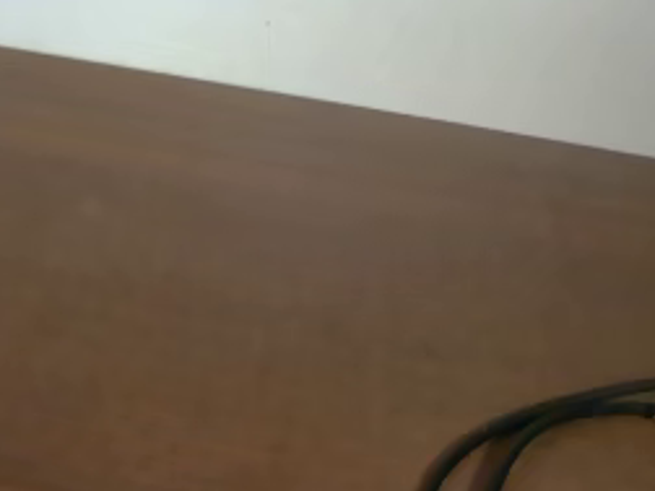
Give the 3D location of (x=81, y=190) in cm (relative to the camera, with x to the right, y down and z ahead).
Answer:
(-13.8, -3.1, 47.7)

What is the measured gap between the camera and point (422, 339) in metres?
0.41

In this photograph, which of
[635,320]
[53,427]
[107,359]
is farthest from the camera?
[635,320]

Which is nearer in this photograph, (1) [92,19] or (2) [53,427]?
(2) [53,427]

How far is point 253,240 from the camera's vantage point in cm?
45.7

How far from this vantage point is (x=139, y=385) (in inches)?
13.81

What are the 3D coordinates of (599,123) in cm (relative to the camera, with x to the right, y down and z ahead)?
(20.3, -9.1, 62.3)

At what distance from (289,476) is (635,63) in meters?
0.42

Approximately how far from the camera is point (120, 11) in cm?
61.4

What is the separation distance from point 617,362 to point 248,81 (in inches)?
13.71

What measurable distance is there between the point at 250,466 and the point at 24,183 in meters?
0.24

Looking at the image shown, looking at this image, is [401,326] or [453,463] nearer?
[453,463]

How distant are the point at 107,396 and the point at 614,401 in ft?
0.72

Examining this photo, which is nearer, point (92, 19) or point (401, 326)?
point (401, 326)

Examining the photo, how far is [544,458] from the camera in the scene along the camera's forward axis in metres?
0.35

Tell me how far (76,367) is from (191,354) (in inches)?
1.90

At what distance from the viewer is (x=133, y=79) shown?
61.9 cm

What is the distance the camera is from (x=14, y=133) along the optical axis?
52.3cm

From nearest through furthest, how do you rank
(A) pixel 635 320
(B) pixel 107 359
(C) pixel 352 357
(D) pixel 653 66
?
(B) pixel 107 359 < (C) pixel 352 357 < (A) pixel 635 320 < (D) pixel 653 66

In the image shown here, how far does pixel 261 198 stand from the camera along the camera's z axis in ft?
1.63

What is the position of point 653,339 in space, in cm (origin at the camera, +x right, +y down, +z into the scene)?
(16.7, 4.8, 43.1)

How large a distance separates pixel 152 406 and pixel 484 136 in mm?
366

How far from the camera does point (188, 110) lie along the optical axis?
0.58 metres
